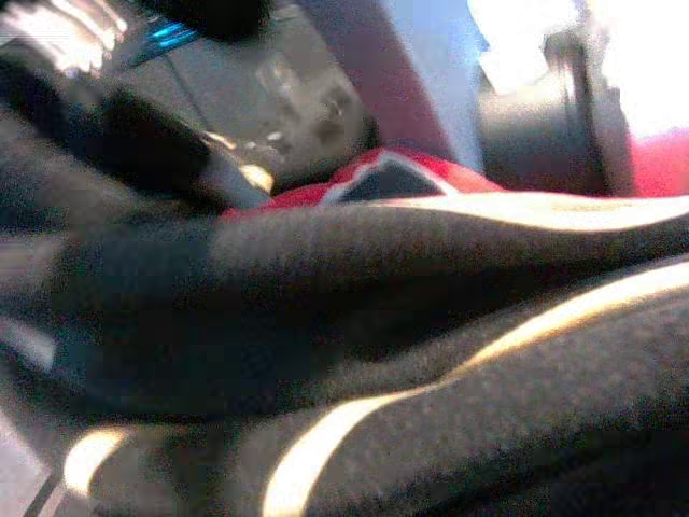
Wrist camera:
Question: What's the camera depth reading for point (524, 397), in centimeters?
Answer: 5.9 cm

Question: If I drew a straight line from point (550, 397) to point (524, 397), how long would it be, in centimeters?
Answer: 0.4 cm

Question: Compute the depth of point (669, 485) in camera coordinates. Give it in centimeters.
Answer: 5.8 cm

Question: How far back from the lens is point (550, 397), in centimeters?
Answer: 6.0 cm

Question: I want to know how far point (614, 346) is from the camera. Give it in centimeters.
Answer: 5.8 cm

